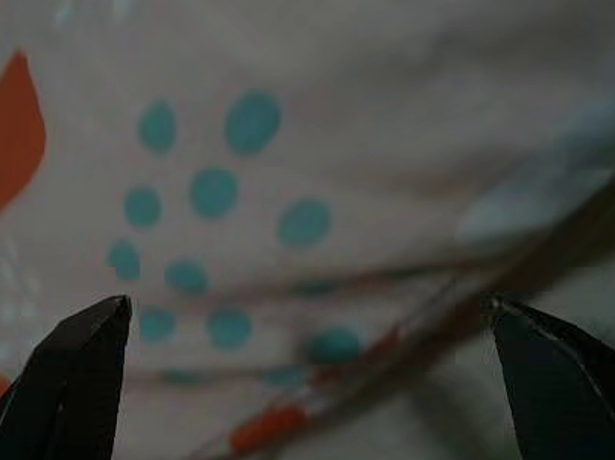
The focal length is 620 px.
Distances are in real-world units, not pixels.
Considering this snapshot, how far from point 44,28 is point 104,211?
0.232 ft

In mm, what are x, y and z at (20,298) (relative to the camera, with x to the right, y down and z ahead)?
(-97, 23, 201)

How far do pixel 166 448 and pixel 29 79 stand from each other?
0.130m

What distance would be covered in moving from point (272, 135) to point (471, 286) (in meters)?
0.063

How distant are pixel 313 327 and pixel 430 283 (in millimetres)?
33

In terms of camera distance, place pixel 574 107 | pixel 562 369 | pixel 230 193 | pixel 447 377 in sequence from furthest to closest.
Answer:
pixel 447 377 > pixel 230 193 > pixel 574 107 > pixel 562 369

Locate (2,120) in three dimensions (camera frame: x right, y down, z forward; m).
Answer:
(-0.107, -0.038, 0.208)

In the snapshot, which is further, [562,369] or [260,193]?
[260,193]

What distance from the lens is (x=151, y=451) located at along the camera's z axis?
0.648 feet

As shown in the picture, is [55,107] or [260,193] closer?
[260,193]

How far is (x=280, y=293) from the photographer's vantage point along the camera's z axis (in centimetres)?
15.7

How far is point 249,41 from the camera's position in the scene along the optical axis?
135mm

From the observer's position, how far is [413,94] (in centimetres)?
12.2

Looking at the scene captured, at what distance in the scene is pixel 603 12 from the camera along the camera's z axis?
4.28 inches

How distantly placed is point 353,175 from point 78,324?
0.215 ft

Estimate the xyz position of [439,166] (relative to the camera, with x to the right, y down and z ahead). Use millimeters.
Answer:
(26, -13, 127)

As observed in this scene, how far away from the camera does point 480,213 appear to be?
0.434 ft

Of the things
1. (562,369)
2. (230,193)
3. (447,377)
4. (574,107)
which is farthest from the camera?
(447,377)

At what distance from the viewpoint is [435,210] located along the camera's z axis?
0.435 feet

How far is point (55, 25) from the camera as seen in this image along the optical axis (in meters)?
0.190

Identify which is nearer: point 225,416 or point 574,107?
point 574,107

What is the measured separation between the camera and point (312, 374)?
0.569 ft

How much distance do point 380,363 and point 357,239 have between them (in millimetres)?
51
